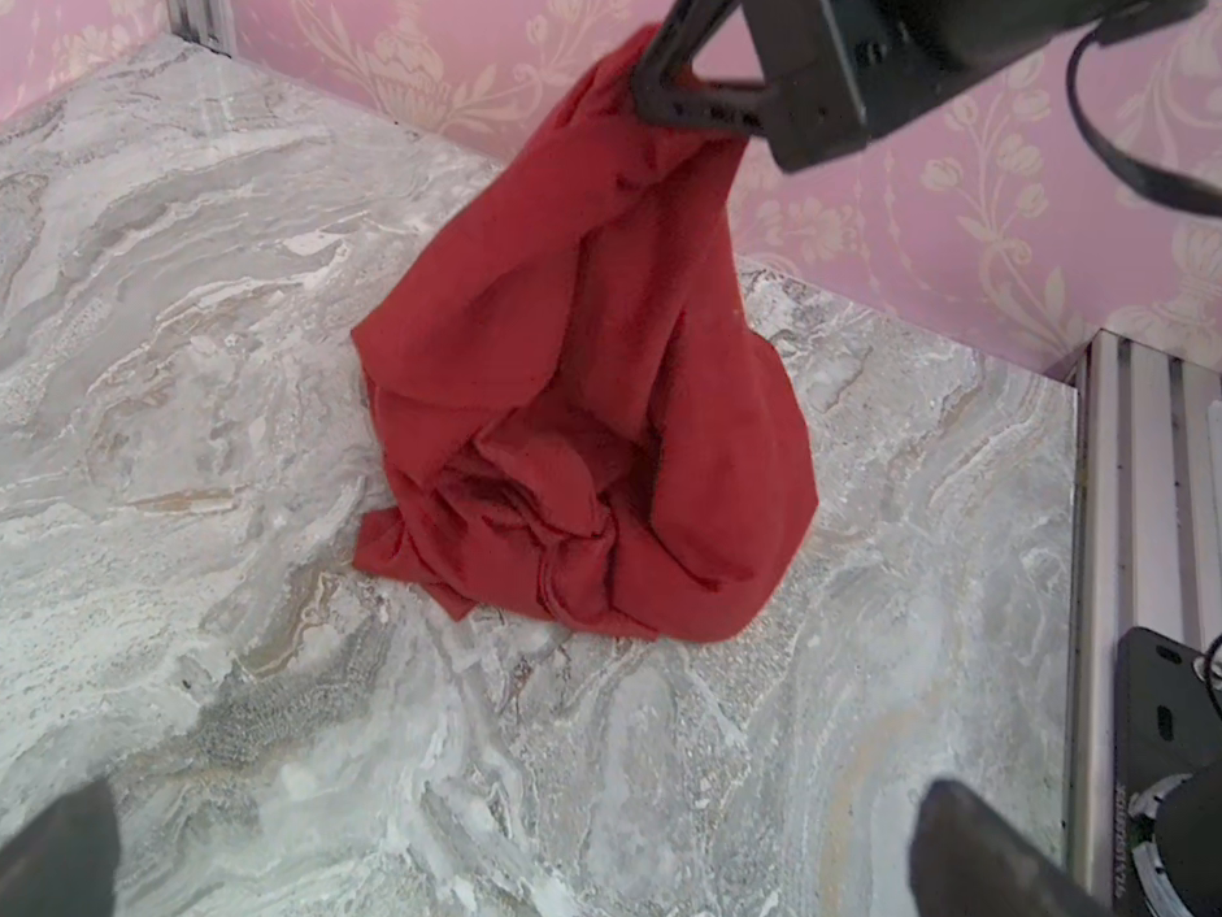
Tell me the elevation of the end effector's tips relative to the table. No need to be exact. 26 cm
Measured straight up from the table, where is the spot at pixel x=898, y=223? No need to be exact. 2 cm
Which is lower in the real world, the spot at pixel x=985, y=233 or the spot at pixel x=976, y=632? the spot at pixel x=976, y=632
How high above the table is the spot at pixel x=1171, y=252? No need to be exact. 6 cm
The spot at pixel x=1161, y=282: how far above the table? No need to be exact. 4 cm
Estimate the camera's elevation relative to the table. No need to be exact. 36 cm
